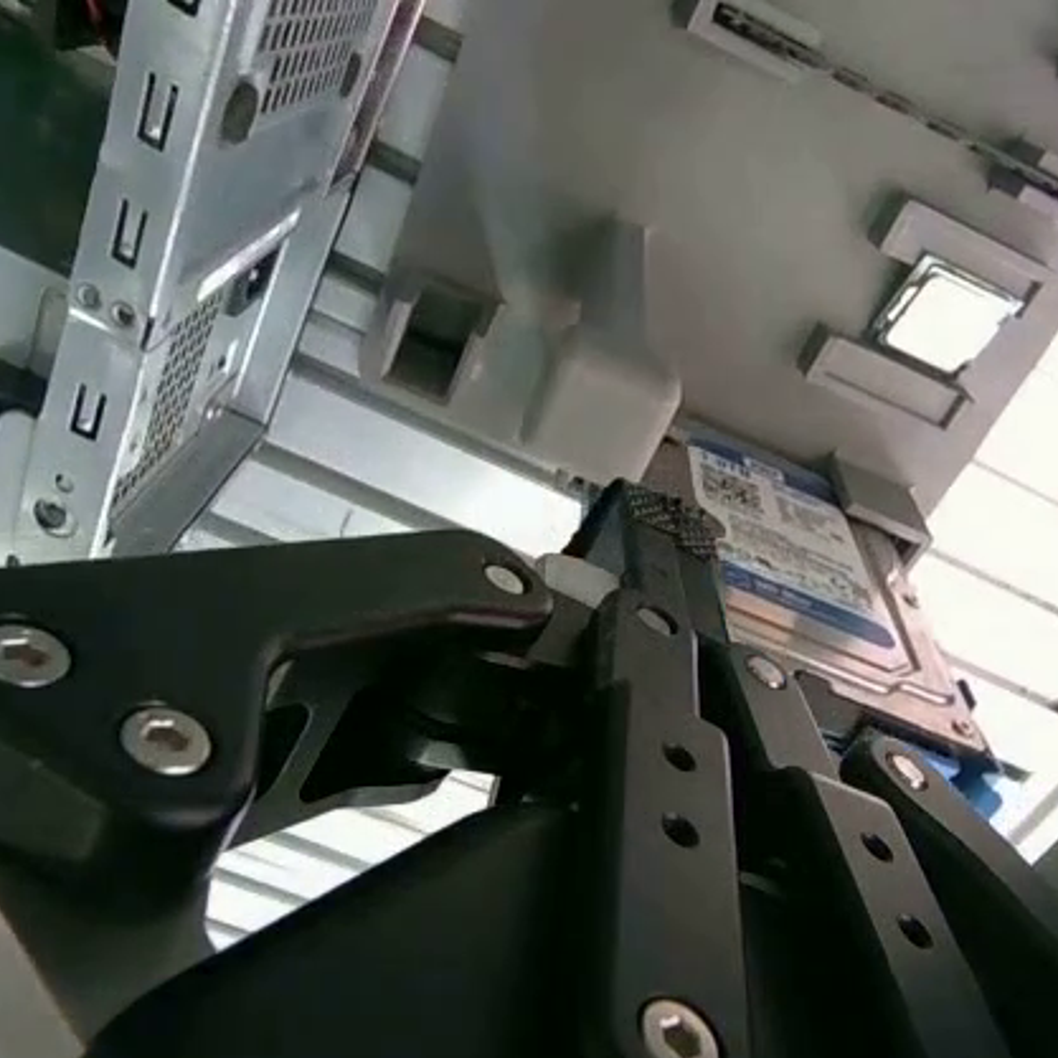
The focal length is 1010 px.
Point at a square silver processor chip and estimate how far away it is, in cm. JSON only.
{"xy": [942, 318], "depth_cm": 33.2}
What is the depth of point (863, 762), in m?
0.12
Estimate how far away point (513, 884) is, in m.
0.08
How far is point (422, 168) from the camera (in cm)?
32.6
